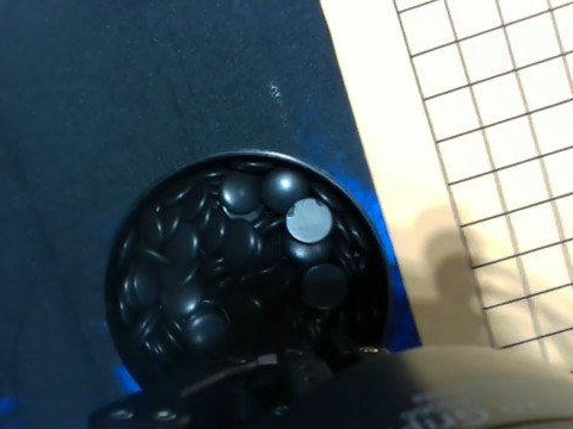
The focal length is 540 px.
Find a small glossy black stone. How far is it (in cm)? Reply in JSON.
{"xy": [240, 185], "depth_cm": 24.7}
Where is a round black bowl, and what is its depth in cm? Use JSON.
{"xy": [216, 299], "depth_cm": 25.4}
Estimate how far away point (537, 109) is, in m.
0.273
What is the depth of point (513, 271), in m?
0.281
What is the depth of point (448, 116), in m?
0.276
